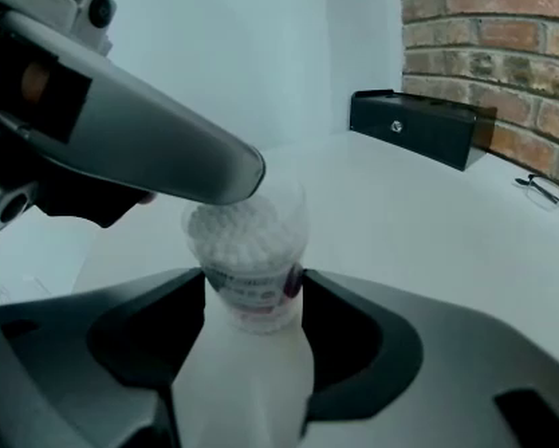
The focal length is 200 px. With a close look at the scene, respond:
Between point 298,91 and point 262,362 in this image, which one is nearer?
point 262,362

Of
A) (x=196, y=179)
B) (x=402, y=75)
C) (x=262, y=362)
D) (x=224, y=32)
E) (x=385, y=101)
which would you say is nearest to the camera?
(x=196, y=179)

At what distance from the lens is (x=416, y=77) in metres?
0.332

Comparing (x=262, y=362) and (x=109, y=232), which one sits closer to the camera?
(x=262, y=362)

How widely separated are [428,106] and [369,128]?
11.7 cm

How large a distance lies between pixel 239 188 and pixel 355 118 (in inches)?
15.98

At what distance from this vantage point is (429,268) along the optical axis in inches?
5.78

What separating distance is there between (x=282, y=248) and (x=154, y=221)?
0.197 metres

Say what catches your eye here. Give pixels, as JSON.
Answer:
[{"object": "clear cotton swab container", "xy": [250, 251]}, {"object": "clear lid", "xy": [283, 195]}]

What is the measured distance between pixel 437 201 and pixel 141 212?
1.173ft

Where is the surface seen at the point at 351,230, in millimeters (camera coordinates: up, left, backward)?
(-7, -67, -189)

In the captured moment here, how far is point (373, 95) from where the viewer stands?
36.6 cm

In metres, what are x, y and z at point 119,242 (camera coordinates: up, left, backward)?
(-0.028, 0.174, -0.189)

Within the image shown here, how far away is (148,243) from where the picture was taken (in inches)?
7.44

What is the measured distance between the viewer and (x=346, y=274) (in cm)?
15.5

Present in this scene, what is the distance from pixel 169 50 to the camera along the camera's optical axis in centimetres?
22.0

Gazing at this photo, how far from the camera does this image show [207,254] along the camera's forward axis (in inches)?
3.16

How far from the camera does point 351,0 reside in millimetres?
240
